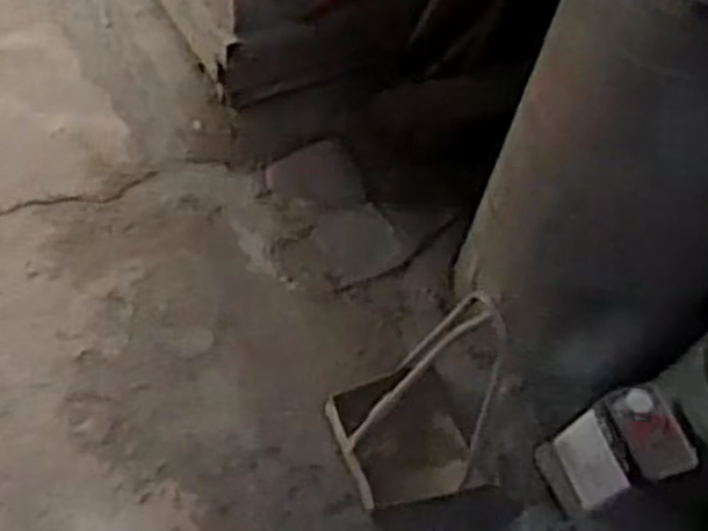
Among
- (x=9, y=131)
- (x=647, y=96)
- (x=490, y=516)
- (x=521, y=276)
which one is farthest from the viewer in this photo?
(x=9, y=131)

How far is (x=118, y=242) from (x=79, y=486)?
643 mm

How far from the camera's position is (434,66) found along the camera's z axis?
2.196 metres

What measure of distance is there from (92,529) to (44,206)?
2.838ft

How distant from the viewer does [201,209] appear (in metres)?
2.116

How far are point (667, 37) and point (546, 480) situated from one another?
32.42 inches

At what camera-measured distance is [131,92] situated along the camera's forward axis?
91.04 inches

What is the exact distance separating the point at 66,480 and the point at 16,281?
0.527m

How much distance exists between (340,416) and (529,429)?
1.199 feet

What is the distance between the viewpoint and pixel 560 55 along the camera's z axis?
153.8 centimetres

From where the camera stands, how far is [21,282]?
1.888 metres

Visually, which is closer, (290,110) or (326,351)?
(326,351)

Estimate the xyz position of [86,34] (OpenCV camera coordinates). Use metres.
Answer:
(-0.783, -0.677, 2.445)

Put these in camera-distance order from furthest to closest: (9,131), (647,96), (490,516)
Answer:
(9,131)
(490,516)
(647,96)

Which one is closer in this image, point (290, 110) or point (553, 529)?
point (553, 529)

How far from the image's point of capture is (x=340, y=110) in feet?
7.515

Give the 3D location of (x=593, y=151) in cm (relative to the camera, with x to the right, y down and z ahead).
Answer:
(41.3, -19.7, 157.6)

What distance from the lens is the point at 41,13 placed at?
8.157ft

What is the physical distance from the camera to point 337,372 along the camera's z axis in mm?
1842

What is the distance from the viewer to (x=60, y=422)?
1.676 meters

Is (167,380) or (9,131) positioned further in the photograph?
(9,131)

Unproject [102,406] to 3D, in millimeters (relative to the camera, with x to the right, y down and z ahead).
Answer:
(-527, 296, 1722)

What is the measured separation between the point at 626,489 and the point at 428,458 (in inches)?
15.60
